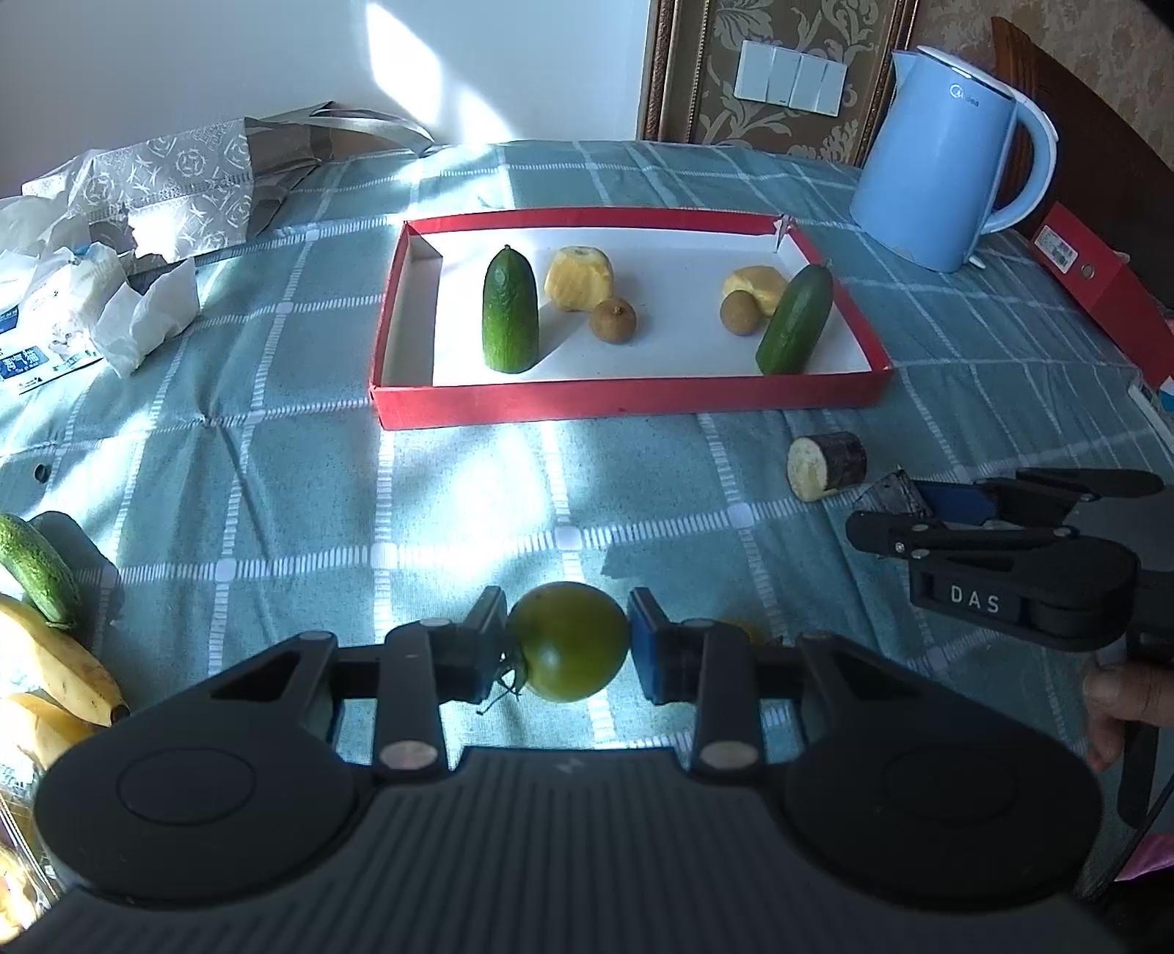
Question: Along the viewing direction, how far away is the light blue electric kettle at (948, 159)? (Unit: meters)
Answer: Maybe 0.379 m.

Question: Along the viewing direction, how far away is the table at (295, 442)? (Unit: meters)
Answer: Maybe 0.284 m.

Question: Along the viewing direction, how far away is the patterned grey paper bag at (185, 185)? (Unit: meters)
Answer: Maybe 0.356 m.

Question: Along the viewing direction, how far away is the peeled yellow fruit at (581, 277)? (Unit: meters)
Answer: Maybe 0.332 m.

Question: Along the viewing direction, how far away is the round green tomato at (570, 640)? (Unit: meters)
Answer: Maybe 0.131 m.

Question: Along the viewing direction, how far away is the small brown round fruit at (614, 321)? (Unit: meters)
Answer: Maybe 0.320 m.

